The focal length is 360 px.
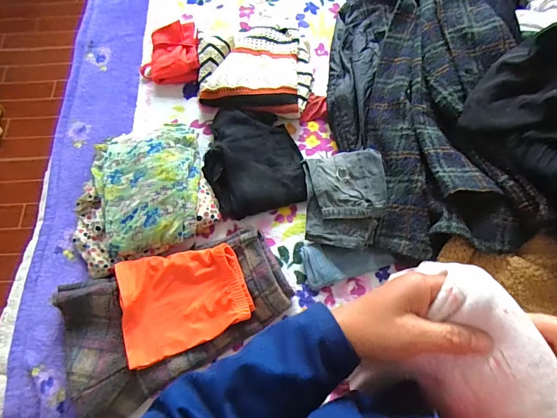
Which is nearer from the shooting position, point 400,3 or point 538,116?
point 538,116

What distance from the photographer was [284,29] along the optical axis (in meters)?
0.862

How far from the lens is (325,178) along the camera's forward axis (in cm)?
68.4

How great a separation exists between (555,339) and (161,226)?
0.565 meters

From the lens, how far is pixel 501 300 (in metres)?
0.256

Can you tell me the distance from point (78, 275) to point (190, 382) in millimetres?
502

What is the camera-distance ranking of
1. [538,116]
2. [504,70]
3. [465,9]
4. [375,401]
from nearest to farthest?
[375,401] < [538,116] < [504,70] < [465,9]

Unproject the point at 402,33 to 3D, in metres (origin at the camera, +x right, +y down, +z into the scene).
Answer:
(0.260, -0.371, 0.763)

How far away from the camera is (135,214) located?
65.2 centimetres

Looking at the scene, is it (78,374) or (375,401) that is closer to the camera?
(375,401)

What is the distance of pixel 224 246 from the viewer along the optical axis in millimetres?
646

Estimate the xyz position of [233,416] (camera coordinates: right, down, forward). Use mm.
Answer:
(-32, 148, 259)

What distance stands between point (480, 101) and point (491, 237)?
24.1 centimetres

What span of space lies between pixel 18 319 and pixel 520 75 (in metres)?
0.985

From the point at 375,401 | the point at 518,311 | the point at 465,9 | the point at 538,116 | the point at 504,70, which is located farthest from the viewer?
the point at 465,9

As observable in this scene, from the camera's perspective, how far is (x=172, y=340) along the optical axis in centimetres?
61.2

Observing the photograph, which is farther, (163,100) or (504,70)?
(163,100)

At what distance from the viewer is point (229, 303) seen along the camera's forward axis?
24.14 inches

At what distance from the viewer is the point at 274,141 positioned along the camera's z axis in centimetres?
75.0

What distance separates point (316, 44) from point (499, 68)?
0.415 m

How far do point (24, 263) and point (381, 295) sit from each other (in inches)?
28.24

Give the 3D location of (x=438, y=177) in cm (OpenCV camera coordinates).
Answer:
(27.1, -5.3, 61.2)

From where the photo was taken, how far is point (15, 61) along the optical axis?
5.199ft
